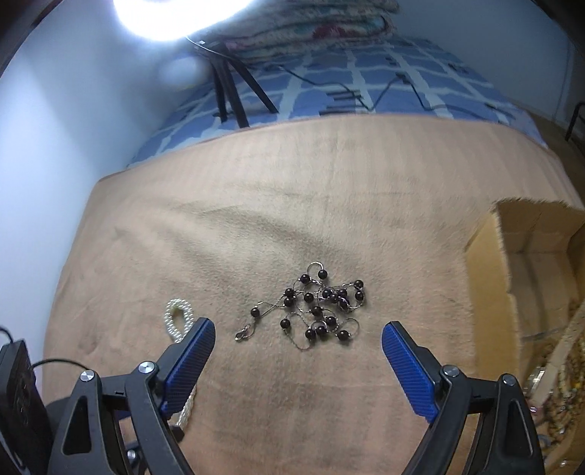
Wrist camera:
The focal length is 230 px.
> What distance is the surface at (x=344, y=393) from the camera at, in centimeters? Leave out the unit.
13.2
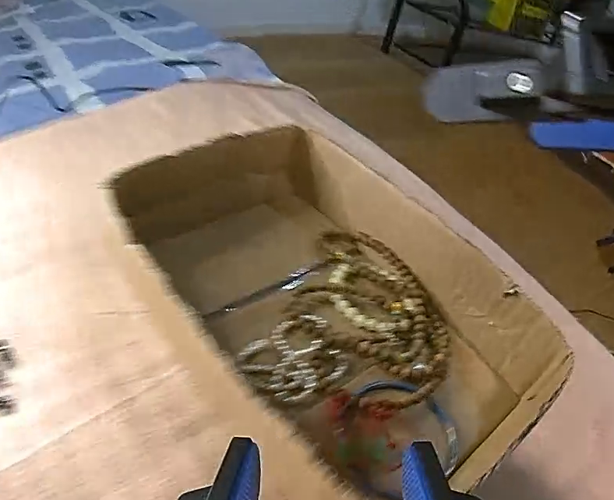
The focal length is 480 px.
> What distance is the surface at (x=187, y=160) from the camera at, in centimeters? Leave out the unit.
32.0
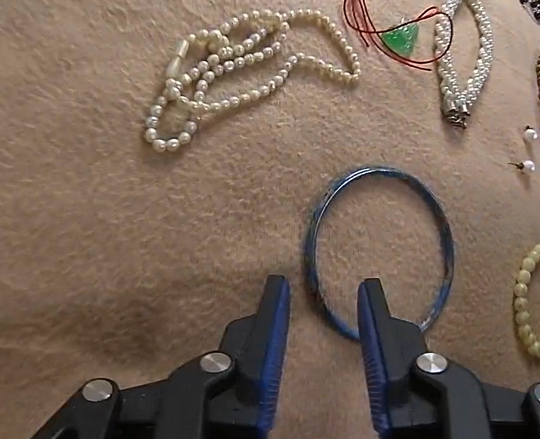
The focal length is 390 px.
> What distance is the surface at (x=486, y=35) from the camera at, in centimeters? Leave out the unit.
19.7
